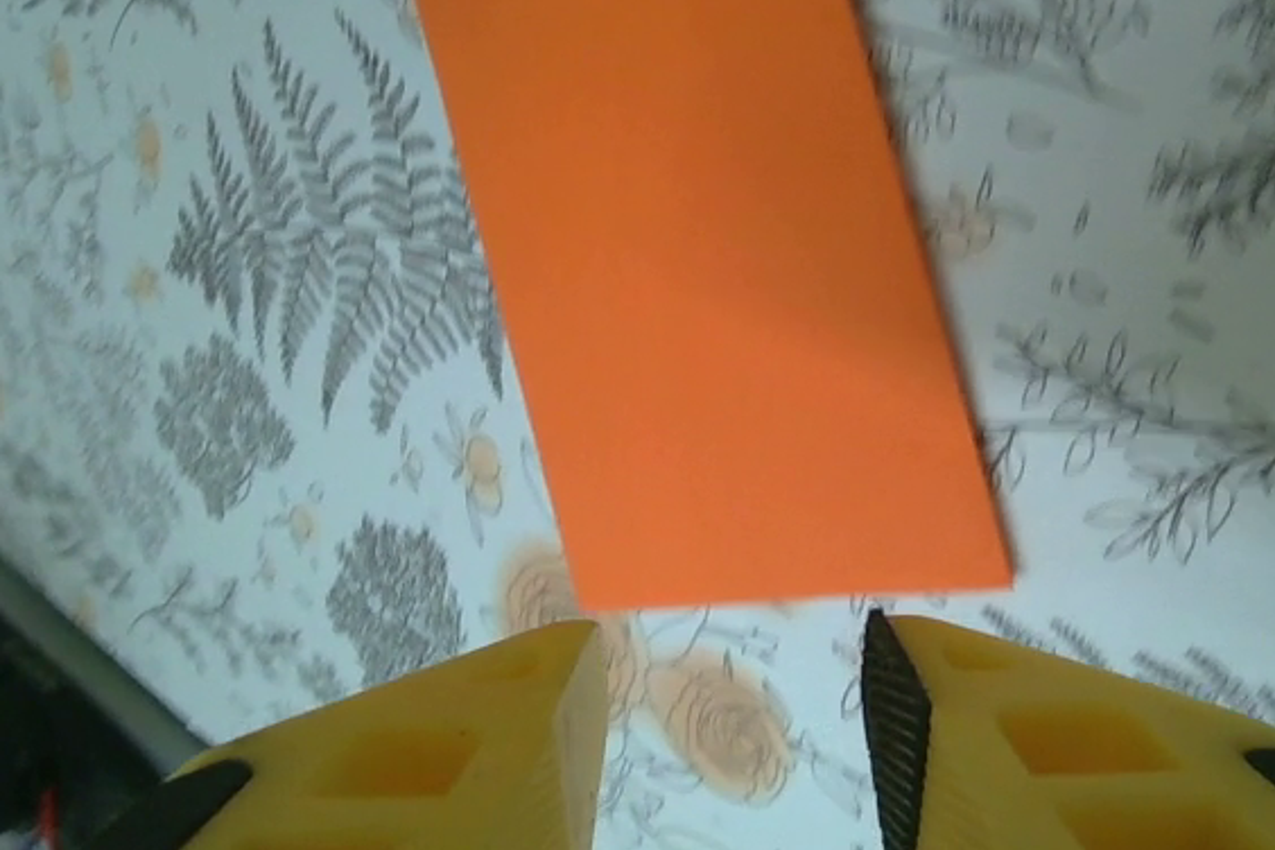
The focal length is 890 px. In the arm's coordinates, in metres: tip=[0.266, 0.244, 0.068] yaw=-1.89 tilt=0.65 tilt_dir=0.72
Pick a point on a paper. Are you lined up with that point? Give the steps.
Paper: at (681, 186)
Spot straight below the gripper: (935, 501)
Offset right in the image ≈ -0.048 m
Offset up in the image ≈ 0.052 m
Image right, in the arm's axes = (cos(yaw), sin(yaw)) = (cos(-1.89), sin(-1.89)) = (-0.314, -0.949)
Image up, in the arm's axes = (-sin(yaw), cos(yaw)) = (0.949, -0.314)
Move = offset right · image right + offset up · image up = -0.048 · (-0.314, -0.949) + 0.052 · (0.949, -0.314) = (0.064, 0.029) m
Goal = tip + move = (0.266, 0.244) + (0.064, 0.029) = (0.330, 0.273) m
Length of the move = √(0.064² + 0.029²) = 0.070 m
Lined up (within 0.02 m)? 0.070 ≥ 0.02, so no
